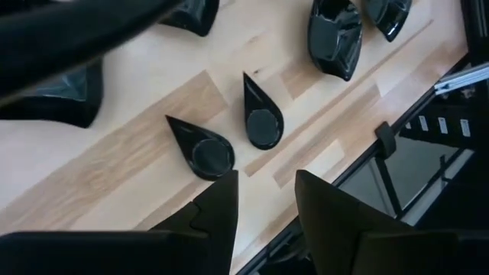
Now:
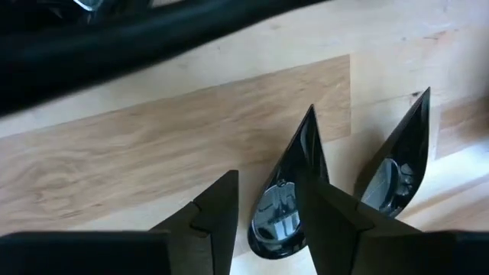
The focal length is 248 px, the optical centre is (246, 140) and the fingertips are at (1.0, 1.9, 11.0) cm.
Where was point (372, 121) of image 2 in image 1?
[237, 94]
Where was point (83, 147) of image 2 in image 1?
[99, 157]
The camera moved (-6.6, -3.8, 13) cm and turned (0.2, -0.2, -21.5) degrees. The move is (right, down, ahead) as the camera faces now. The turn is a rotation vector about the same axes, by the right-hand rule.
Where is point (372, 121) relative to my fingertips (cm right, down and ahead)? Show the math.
Match in image 1: (237, 94)
Lens distortion: small
With the camera's turn undone = (237, 94) rotated by (-0.2, 0.2, 21.5) degrees = (255, 95)
Parallax in x = 255 - 372 = -117 px
Pixels from centre = 255 - 246 = 9 px
Depth = (focal length × move right - pixels from centre × move ahead) / parallax = (248 × (-6.6) - 9 × 13) / (-117) = (-1636.8 - 117) / (-117) = -1753.8 / (-117) = 15.0 cm
Right of the camera = (x - centre x) × depth / focal length = (372 - 246) × 15.0 / 248 = 7.6 cm
Down from the camera = (y - centre y) × depth / focal length = (121 - 140) × 15.0 / 248 = -1.1 cm
From the fingertips = (right, down, depth) - fingertips = (7.6, -1.1, 15.0) - (1.0, 1.9, 11.0) = (6.6, -3.0, 4.0) cm
Would the fingertips close on that exact spot? no
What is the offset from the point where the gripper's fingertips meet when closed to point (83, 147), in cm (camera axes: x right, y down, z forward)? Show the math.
Match in image 1: (99, 157)
Lens distortion: small
With the camera's turn undone = (99, 157) rotated by (-0.2, 0.2, 21.5) degrees = (104, 103)
Parallax in y = 103 - 147 = -44 px
Pixels from centre = 103 - 140 = -37 px
Depth = (focal length × move down - pixels from centre × move ahead) / parallax = (248 × (-3.8) - (-37) × 13) / (-44) = (-942.4 - (-481)) / (-44) = -461.4 / (-44) = 10.5 cm
Right of the camera = (x - centre x) × depth / focal length = (83 - 246) × 10.5 / 248 = -6.9 cm
Down from the camera = (y - centre y) × depth / focal length = (147 - 140) × 10.5 / 248 = 0.3 cm
From the fingertips = (right, down, depth) - fingertips = (-6.9, 0.3, 10.5) - (1.0, 1.9, 11.0) = (-7.9, -1.6, -0.5) cm
Would the fingertips close on that exact spot? no
